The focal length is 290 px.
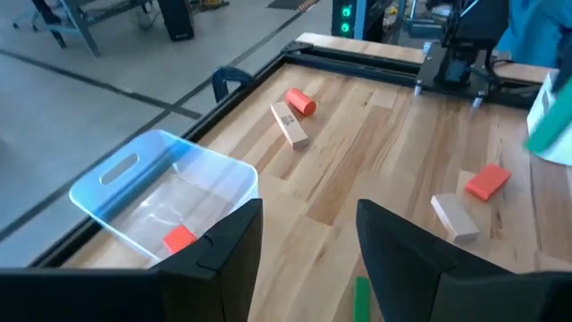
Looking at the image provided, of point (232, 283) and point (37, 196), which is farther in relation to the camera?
point (37, 196)

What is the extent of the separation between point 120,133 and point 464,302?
94.76 inches

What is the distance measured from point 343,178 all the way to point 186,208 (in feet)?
0.762

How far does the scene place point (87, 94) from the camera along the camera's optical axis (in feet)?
8.370

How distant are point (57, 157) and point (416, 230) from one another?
243.8 centimetres

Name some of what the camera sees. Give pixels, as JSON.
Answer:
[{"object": "clear tub", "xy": [161, 179]}]

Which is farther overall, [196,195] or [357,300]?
[196,195]

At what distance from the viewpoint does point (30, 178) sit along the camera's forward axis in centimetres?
179.5

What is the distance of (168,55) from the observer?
3.079 metres

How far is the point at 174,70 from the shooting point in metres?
2.804

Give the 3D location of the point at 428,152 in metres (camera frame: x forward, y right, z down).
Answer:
(0.462, 0.225, -0.018)

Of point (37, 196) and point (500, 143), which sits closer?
point (500, 143)

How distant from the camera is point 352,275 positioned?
1.073 feet

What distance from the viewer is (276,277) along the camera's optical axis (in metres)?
0.331

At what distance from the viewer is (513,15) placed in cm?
47.7

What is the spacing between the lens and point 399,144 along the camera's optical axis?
0.479 m

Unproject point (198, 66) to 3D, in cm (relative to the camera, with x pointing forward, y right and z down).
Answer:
(282.3, -87.0, -95.0)

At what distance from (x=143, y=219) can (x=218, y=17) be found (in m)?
4.085
